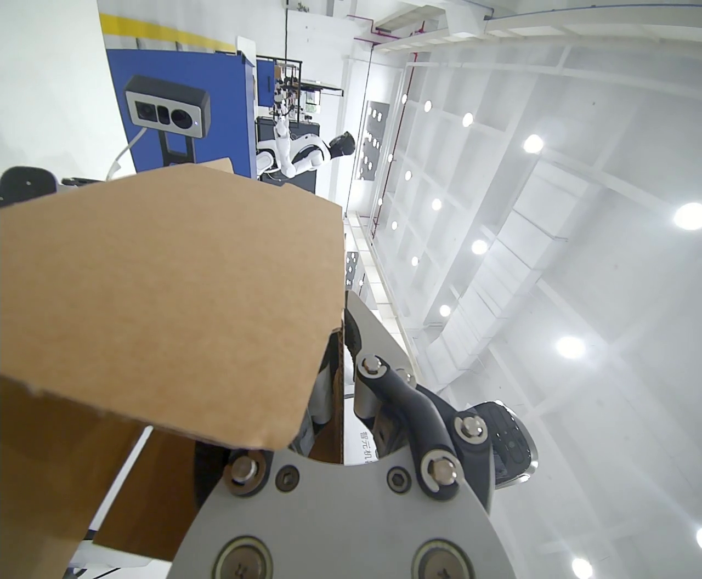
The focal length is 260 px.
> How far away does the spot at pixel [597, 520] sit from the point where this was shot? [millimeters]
Around 2814 millimeters.
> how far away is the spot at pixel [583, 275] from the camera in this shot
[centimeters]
Roughly 341.4 centimeters from the viewpoint.
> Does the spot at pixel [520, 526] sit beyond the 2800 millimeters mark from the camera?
Yes.
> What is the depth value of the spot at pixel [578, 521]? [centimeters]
Roughly 301.3 centimeters from the viewpoint.
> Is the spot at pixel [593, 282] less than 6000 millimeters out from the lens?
Yes.
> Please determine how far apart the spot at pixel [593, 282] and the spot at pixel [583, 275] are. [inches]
6.2 inches or so.
